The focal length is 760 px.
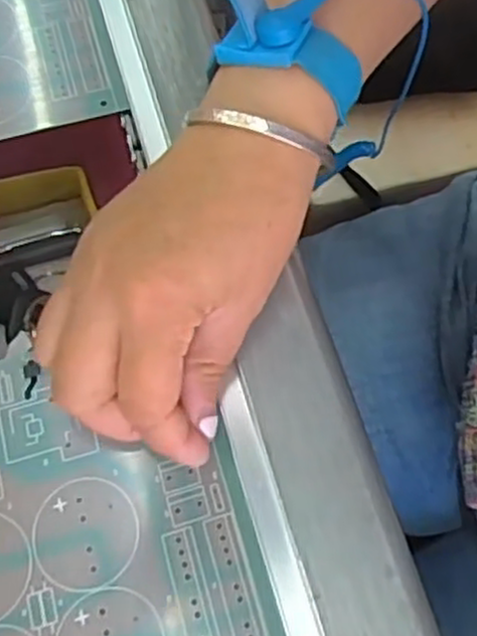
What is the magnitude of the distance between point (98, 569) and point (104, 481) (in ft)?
0.092

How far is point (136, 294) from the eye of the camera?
0.767 feet

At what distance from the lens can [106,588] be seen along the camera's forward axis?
27.0 centimetres

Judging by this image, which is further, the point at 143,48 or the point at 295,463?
the point at 143,48

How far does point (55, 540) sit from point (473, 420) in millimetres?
190

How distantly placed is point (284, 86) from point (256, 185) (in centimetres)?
4.1

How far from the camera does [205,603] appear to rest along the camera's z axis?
271mm

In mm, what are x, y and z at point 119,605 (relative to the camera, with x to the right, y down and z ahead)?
(-40, 94, 269)

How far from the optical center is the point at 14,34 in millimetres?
334

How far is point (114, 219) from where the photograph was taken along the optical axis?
0.251 metres

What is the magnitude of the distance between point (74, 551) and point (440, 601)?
250 mm

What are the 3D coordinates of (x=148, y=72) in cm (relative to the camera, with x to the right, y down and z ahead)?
(-4.0, -10.9, 32.3)

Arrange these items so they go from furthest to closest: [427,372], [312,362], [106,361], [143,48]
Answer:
[427,372], [143,48], [312,362], [106,361]

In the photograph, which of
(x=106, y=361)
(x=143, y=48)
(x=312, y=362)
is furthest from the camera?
(x=143, y=48)

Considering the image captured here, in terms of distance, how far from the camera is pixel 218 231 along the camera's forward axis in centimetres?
23.8

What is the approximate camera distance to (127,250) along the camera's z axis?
0.240 meters

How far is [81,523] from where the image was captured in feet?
0.903

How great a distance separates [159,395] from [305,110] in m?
0.109

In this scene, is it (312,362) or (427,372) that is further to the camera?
(427,372)

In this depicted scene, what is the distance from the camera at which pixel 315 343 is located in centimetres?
28.7

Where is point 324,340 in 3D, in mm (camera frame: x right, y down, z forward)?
(32, 8, 289)

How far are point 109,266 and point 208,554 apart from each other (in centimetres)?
10.7

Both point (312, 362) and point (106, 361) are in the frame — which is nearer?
point (106, 361)
